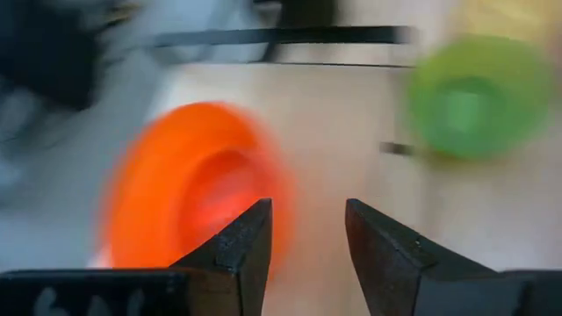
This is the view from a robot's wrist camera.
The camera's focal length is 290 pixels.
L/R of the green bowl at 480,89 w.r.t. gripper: Right.
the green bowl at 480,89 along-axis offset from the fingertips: 199 mm.
